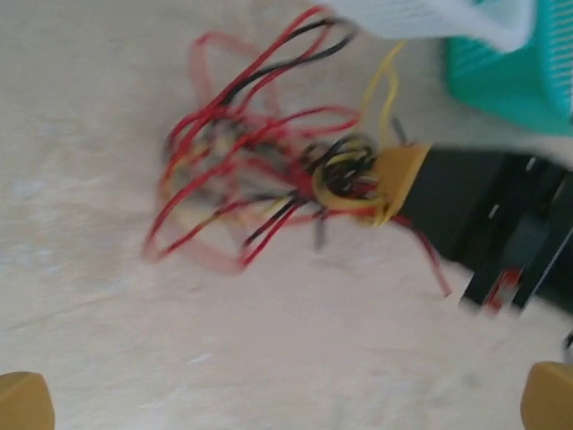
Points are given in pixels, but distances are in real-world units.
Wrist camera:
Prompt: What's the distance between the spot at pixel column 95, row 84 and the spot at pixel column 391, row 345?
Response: around 28.8 cm

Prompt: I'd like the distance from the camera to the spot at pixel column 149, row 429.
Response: around 25.8 cm

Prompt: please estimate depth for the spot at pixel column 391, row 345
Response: around 38.6 cm

